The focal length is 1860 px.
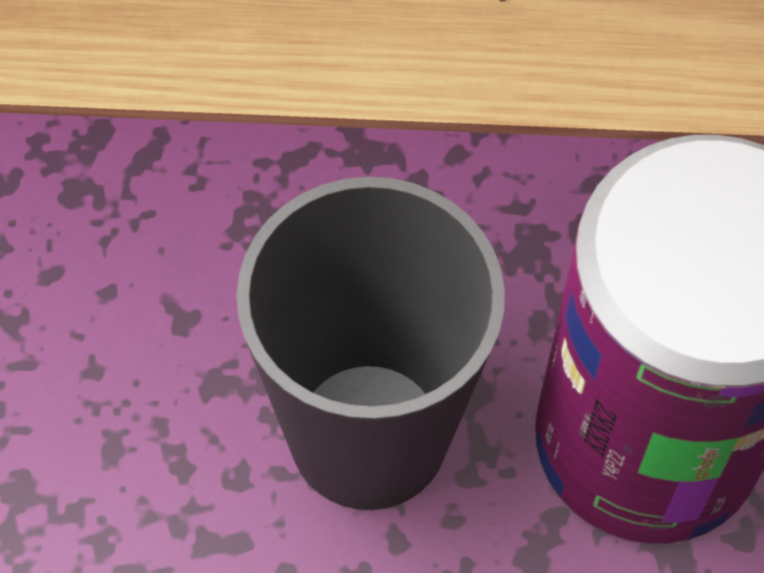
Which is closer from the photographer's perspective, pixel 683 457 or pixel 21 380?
pixel 683 457

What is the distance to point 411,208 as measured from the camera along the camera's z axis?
1.555 ft

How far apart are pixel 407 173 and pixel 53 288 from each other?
114 millimetres

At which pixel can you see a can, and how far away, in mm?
[661,345], 421 mm

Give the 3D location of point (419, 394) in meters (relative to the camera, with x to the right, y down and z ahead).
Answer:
(0.011, 0.031, 0.542)

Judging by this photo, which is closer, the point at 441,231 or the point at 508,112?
the point at 441,231

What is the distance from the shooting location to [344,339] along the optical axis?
0.530 metres

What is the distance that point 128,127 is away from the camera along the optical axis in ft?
1.921

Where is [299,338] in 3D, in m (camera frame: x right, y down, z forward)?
(-0.023, 0.014, 0.513)

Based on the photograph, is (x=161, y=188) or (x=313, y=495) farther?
(x=161, y=188)

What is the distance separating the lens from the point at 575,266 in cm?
43.7

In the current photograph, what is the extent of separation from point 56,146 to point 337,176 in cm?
8.9

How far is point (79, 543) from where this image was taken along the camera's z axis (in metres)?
0.525

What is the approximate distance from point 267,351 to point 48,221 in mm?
121

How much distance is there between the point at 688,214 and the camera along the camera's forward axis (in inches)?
17.14

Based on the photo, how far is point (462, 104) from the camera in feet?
1.918

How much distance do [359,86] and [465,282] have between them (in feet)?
0.419

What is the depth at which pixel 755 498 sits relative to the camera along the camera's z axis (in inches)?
21.01
